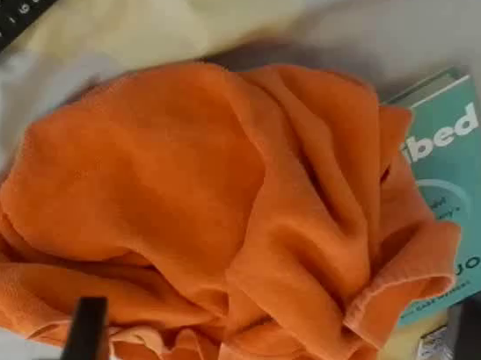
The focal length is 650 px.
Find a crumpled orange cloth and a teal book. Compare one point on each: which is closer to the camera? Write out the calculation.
Crumpled orange cloth: pixel (170, 176), depth ≈ 42.2 cm
Teal book: pixel (455, 187), depth ≈ 54.1 cm
Comparison: 42.2 < 54.1
Answer: crumpled orange cloth
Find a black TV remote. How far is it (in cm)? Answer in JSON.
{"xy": [10, 2], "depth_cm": 39.4}
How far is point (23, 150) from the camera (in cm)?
43.0
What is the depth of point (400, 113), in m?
0.445
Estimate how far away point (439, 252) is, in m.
0.427
